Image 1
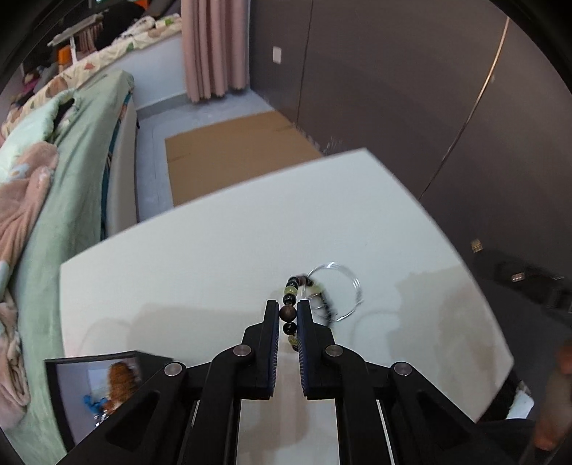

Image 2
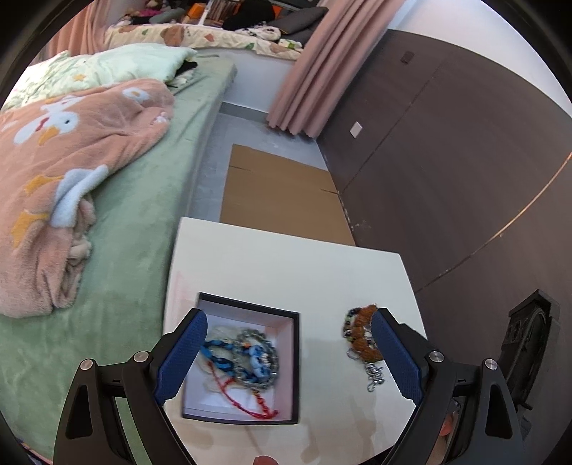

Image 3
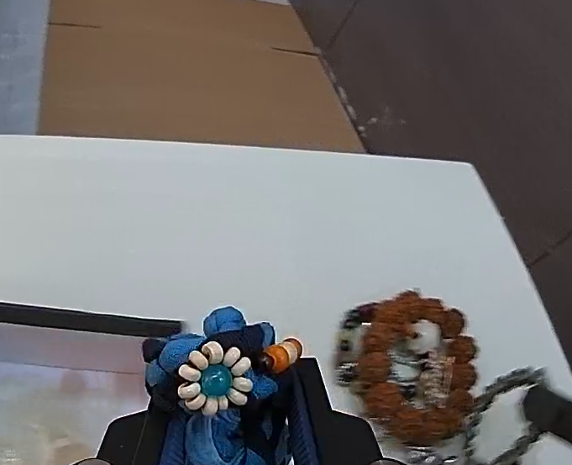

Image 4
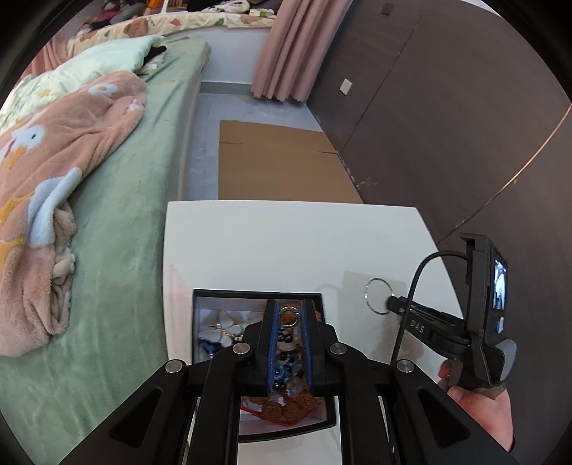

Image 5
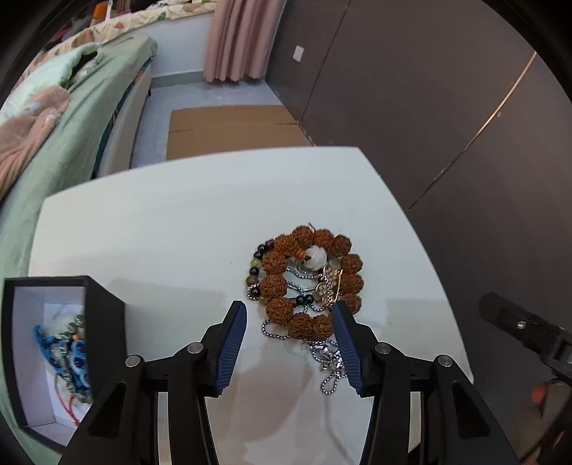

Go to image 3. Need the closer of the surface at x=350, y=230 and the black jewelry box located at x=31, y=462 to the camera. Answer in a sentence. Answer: It looks like the black jewelry box located at x=31, y=462 is nearer.
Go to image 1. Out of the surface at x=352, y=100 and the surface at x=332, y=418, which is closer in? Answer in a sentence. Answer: That's the surface at x=332, y=418.
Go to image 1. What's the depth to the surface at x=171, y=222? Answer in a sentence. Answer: The surface at x=171, y=222 sits about 21cm away.
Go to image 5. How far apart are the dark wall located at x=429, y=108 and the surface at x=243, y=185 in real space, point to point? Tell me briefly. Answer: Around 58cm, point to point.
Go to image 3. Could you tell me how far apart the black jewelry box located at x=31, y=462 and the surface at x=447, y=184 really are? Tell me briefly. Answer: Roughly 36cm.
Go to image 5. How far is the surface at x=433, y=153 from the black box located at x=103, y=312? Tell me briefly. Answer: approx 69cm
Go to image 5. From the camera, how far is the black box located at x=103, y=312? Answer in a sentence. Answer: It's about 9cm away.
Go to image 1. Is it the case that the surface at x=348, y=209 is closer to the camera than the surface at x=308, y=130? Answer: Yes.
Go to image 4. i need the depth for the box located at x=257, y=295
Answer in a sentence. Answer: The camera is 17cm from the box located at x=257, y=295.
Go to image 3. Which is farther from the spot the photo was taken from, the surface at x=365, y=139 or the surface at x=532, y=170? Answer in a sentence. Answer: That's the surface at x=365, y=139.
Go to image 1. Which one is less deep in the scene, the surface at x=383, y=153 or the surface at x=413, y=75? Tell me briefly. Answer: the surface at x=413, y=75
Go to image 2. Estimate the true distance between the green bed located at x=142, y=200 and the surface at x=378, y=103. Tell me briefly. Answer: About 129cm apart.
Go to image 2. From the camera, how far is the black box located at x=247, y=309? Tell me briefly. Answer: Looks like 21cm.
